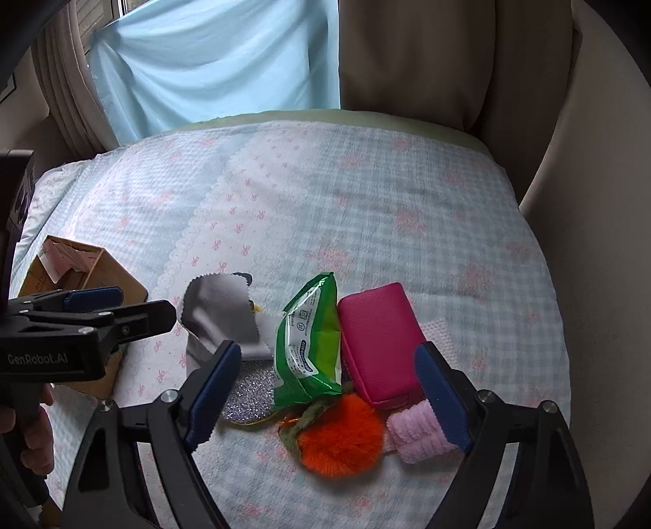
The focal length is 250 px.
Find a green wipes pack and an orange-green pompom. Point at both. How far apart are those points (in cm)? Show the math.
Green wipes pack: pixel (306, 357), depth ≈ 17.3 cm
Orange-green pompom: pixel (342, 445), depth ≈ 14.0 cm
Difference across the image ≈ 6.0 cm
Depth difference = 17.3 - 14.0 = 3.3 cm
Distance = √(difference across the image² + depth difference²) = √(6.0² + 3.3²) = 6.8 cm
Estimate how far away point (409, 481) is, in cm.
15.3
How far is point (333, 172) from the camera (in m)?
0.364
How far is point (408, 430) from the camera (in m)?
0.148
